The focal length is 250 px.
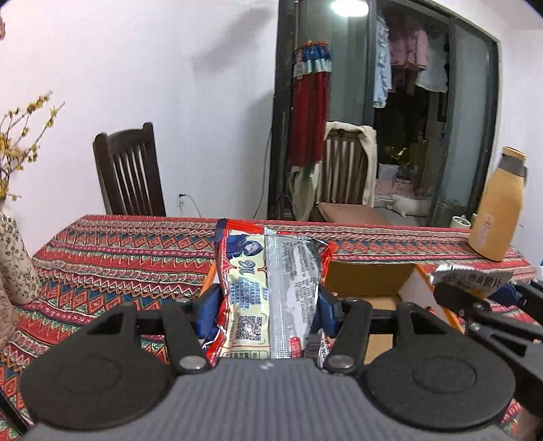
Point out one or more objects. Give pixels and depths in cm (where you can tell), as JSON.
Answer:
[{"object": "patterned red tablecloth", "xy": [118, 251], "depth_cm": 47.7}, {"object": "flower vase", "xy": [14, 261]}, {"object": "open cardboard box", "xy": [366, 281], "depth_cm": 38.3}]

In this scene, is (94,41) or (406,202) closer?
(94,41)

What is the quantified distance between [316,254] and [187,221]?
0.515 meters

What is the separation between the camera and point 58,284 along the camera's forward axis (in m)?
0.347

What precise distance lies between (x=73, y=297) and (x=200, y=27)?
73.35 inches

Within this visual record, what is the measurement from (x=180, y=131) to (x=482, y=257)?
163.6 cm

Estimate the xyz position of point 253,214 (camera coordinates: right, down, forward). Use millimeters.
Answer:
(-121, -93, 2026)

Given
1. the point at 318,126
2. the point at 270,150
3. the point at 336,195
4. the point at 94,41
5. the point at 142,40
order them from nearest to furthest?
1. the point at 94,41
2. the point at 142,40
3. the point at 318,126
4. the point at 336,195
5. the point at 270,150

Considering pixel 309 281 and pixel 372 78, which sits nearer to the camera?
pixel 309 281

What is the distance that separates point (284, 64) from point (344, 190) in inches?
36.63

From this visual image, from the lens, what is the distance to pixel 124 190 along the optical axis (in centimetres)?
81.7

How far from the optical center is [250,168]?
1.861m

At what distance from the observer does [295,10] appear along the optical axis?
4.522ft

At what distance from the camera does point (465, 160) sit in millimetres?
1918

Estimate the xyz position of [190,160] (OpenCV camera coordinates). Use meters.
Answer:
(-0.556, -0.475, 1.729)

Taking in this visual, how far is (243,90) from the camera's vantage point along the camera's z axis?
1.608m

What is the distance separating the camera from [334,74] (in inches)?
65.75

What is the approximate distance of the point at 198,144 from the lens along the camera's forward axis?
1736 mm
